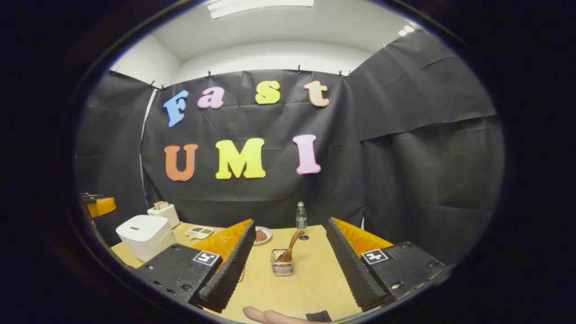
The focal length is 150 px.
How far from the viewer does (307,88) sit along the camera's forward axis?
1.076 m

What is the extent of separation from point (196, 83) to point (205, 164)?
35.98 inches

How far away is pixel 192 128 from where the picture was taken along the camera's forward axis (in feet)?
3.083

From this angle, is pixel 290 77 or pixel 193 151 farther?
pixel 290 77

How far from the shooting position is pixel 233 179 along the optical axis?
37.89 inches

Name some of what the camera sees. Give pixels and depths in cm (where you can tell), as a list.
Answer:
- chopstick holder (281, 267): 39.6 cm
- pale wooden worktop (310, 274)

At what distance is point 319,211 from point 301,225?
0.350m

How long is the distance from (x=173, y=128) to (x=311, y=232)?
54.72 inches

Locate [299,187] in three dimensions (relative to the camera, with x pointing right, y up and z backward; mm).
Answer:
(80, -182, -1032)

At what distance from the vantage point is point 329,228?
5.58 inches

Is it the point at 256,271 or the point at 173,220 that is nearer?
the point at 256,271

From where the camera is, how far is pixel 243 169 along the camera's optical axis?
982 mm

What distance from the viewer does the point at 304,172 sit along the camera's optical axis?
103.5 cm

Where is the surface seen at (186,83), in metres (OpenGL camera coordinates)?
(-1.004, 0.919, -0.918)

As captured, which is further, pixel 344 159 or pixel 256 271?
pixel 344 159

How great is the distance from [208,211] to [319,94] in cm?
138.7

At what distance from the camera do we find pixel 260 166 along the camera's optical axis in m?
1.006

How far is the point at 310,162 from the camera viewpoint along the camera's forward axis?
1.043m
